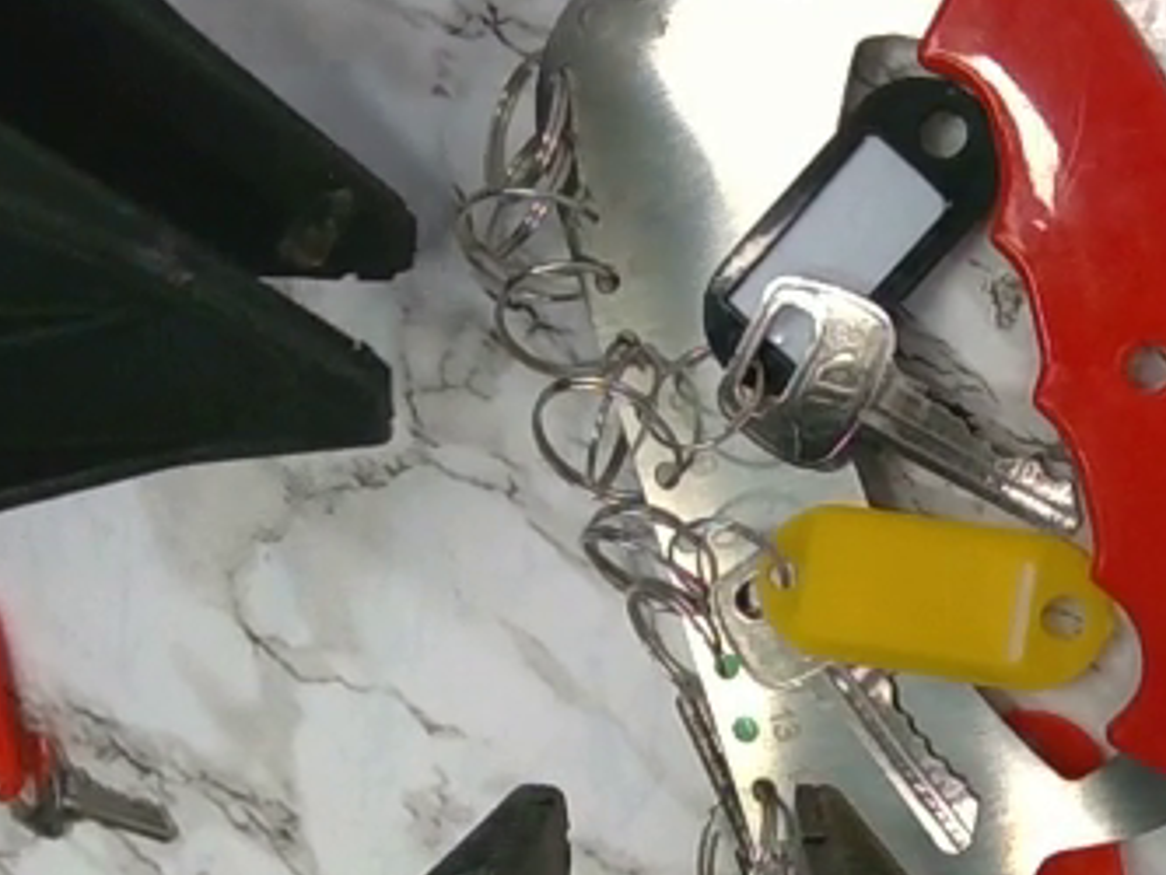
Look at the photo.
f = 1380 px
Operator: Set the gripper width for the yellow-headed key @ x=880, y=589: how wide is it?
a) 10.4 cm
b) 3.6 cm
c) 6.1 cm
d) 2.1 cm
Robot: d
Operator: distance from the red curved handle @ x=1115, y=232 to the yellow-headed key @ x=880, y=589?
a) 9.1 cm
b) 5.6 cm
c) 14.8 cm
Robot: b
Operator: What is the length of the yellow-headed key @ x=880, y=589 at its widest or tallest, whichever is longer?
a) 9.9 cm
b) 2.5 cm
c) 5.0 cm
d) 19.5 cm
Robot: c
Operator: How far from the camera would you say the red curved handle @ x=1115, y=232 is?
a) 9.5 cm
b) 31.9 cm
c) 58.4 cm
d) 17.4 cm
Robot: d
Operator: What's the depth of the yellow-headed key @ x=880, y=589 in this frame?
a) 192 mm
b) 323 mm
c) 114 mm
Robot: a
